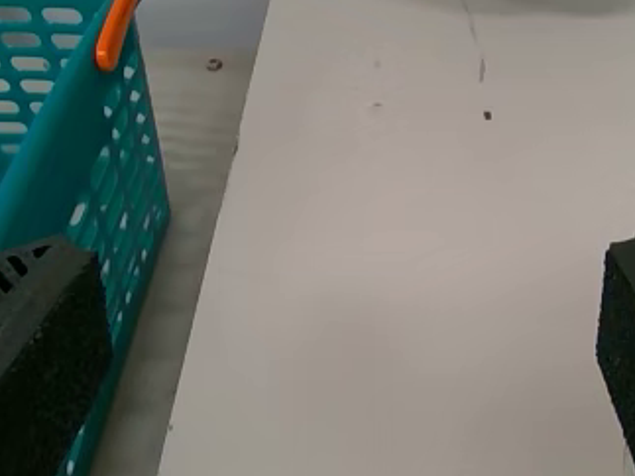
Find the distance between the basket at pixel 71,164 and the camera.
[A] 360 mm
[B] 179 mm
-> A
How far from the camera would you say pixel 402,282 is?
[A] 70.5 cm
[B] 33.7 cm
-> B
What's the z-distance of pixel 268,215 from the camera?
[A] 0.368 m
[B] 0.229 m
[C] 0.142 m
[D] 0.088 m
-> A
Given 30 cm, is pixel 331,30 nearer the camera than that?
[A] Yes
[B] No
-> B
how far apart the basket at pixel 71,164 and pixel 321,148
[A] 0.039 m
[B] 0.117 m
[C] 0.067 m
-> B
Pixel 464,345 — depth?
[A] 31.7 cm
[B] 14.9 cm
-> A
